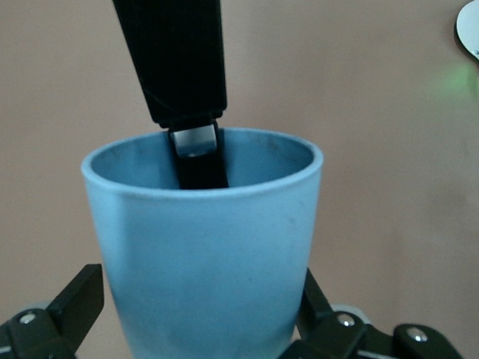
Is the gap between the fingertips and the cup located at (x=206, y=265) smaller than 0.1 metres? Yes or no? Yes
